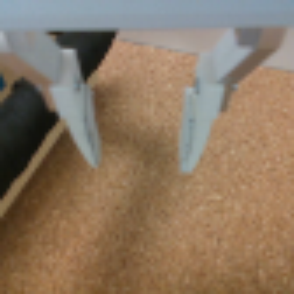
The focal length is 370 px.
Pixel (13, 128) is 16.0 cm above the table.
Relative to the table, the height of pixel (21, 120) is 15.9 cm.
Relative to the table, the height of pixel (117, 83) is 0.0 cm.
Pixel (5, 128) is 16.1 cm above the table.
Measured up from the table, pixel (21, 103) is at 16.1 cm.
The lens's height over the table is 30.1 cm.
